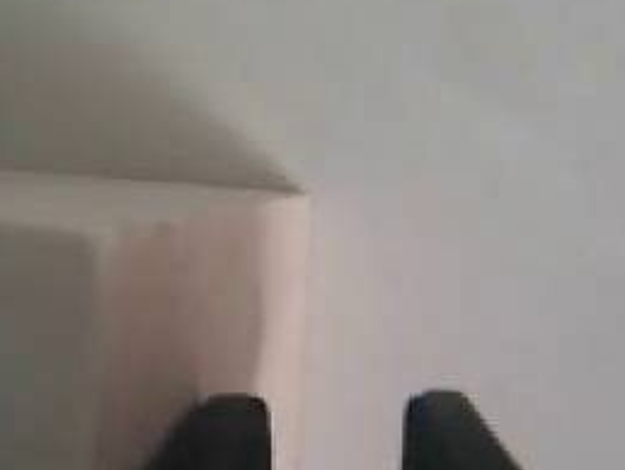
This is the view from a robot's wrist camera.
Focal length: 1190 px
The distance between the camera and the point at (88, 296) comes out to 92 millimeters.
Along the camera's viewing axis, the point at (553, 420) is 167 millimeters out.
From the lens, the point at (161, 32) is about 174 millimeters away.
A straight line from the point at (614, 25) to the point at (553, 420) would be 55 millimeters long.
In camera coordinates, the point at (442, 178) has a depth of 167 millimeters.
